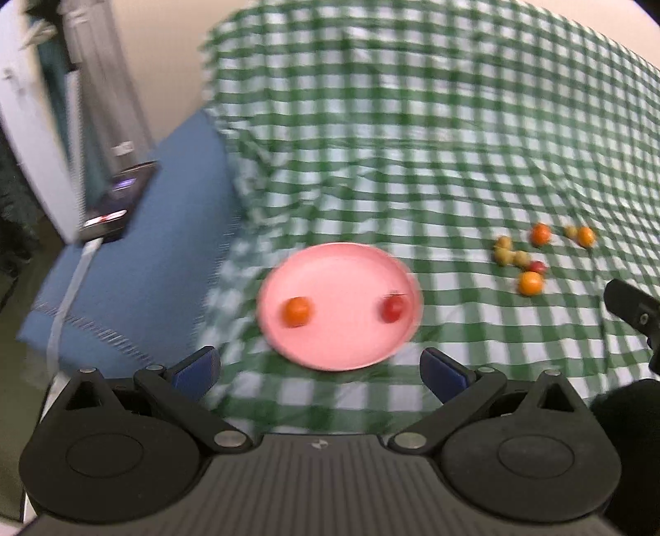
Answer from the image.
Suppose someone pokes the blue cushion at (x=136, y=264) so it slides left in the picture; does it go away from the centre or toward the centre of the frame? away from the centre
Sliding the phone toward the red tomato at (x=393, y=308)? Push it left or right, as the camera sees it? right
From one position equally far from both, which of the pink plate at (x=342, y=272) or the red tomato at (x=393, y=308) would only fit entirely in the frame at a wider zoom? the pink plate
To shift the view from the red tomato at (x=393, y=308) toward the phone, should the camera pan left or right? left
